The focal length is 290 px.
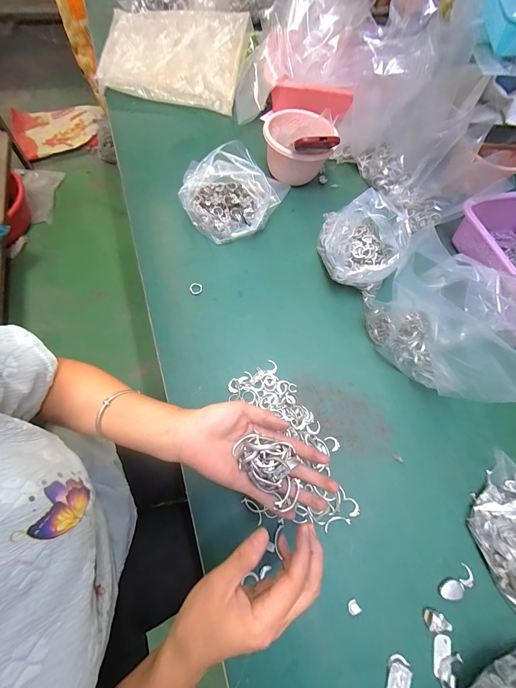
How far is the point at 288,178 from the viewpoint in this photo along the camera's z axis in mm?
604

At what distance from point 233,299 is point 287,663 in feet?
1.492

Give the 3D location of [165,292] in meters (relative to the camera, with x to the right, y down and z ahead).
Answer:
(-0.159, -0.089, 0.471)

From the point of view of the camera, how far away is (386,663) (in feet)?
1.084

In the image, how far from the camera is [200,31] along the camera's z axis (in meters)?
0.653

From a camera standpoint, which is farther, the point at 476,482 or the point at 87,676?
the point at 476,482

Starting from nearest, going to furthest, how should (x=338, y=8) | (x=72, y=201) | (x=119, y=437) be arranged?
(x=119, y=437)
(x=338, y=8)
(x=72, y=201)

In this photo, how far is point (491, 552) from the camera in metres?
0.381

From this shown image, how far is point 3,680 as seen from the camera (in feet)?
0.512

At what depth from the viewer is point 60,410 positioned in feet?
1.000

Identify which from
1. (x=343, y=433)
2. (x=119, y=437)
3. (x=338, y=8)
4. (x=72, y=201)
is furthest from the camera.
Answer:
(x=72, y=201)

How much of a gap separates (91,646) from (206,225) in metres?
0.548

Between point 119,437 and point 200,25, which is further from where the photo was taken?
point 200,25

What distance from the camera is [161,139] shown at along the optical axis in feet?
2.076

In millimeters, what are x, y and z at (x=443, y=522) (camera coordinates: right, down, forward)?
(237, 230, 396)

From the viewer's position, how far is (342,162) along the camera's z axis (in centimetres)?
66.7

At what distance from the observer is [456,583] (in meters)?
0.371

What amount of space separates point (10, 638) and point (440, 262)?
59.7cm

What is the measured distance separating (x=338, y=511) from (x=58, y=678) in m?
0.301

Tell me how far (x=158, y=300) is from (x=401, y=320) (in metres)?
0.392

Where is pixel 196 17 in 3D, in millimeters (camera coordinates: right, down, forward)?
(-148, -776, 642)

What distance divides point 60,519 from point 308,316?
16.41 inches
